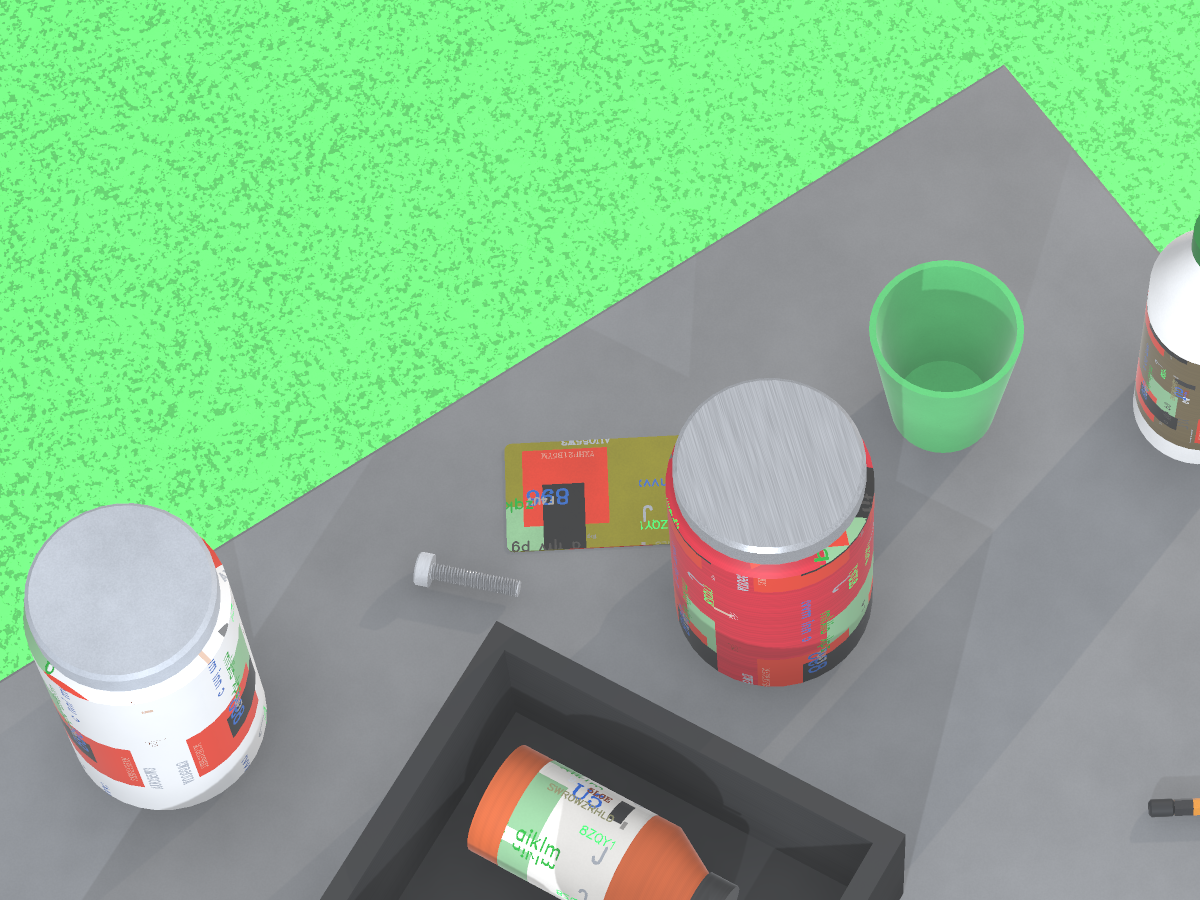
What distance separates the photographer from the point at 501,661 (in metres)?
1.85

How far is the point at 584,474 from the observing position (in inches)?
77.25

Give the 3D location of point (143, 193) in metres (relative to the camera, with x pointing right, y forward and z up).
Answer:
(-0.321, 3.025, 0.180)

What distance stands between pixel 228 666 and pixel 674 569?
201 mm

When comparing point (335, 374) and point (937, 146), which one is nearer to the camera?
point (937, 146)

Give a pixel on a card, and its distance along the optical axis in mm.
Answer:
[587,493], 1958 mm

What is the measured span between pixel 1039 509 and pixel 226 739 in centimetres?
38.2

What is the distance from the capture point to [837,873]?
1861mm

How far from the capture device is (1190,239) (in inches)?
72.50

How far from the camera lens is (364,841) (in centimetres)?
181.3

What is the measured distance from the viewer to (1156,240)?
2.97m

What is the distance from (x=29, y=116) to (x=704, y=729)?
1.36 metres

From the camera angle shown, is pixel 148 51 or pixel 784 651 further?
pixel 148 51

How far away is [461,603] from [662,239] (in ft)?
3.53

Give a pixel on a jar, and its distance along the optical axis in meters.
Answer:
(144,656), 1.772 meters

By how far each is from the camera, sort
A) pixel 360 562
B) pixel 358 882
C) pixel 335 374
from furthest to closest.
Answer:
pixel 335 374, pixel 360 562, pixel 358 882

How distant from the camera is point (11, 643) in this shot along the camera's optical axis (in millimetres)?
2884

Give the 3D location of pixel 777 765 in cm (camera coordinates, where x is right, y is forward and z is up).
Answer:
(7.8, 189.8, -13.9)

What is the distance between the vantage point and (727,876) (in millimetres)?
1874
